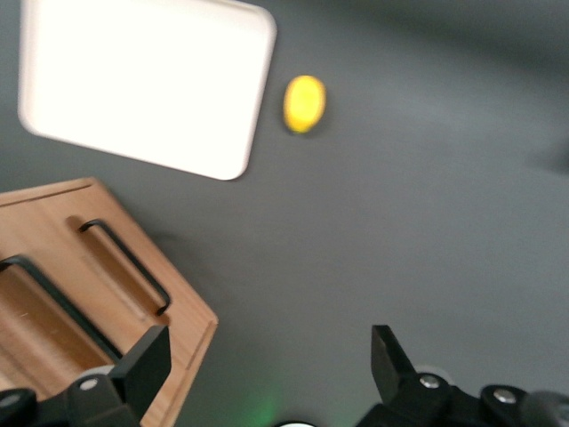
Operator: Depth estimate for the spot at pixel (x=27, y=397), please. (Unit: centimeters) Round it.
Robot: About 9 cm.
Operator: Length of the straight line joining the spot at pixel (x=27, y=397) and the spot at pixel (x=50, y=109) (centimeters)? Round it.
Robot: About 61 cm.
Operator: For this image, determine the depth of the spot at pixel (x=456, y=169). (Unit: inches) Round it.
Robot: About 22 in.
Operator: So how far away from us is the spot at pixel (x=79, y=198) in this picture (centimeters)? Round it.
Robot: About 53 cm.
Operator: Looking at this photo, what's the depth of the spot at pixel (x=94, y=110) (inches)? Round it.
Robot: About 22 in.
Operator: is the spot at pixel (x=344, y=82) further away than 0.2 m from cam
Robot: Yep.
